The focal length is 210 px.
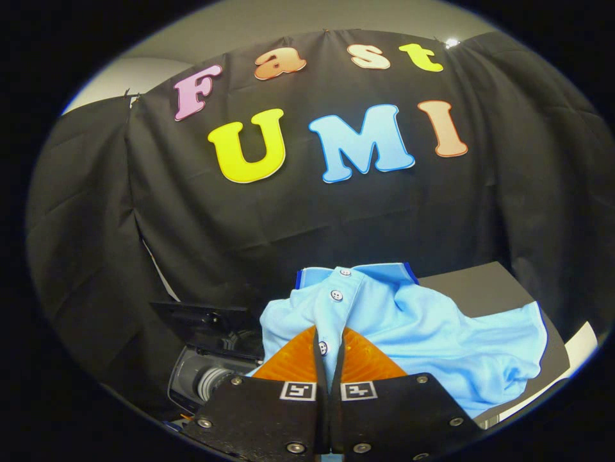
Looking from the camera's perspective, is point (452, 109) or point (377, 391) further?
point (452, 109)

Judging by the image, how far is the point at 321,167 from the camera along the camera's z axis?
767 mm

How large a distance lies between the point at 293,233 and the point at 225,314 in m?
0.526

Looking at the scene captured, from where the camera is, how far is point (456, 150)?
62.0cm

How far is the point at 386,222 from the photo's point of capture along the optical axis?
788mm

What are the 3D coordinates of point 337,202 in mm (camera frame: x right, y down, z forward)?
(116, -127, 800)

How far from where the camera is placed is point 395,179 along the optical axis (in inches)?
28.23

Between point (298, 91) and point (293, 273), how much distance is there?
0.884 metres

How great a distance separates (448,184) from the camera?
2.218ft

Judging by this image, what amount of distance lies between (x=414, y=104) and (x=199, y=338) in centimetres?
117.4

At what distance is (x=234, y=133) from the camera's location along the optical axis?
28.83 inches

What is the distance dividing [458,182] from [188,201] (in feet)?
3.666

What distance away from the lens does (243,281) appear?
0.910 m

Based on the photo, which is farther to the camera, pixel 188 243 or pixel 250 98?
pixel 188 243

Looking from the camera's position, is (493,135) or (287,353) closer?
(287,353)

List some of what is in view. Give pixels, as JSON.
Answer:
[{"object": "dark flat panel", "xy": [481, 289]}, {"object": "light blue polo shirt", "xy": [430, 334]}]

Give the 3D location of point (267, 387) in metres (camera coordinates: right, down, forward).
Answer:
(-0.019, 0.072, 0.061)

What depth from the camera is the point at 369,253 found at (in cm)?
84.7
